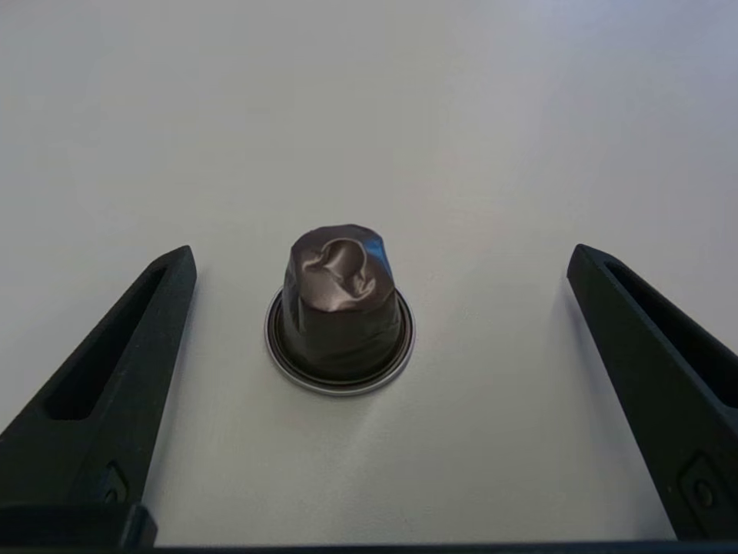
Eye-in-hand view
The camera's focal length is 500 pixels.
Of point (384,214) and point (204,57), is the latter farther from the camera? Yes.
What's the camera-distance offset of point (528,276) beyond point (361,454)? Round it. 3 cm.
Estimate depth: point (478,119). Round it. 18 cm.
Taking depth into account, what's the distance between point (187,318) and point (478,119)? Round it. 12 cm.
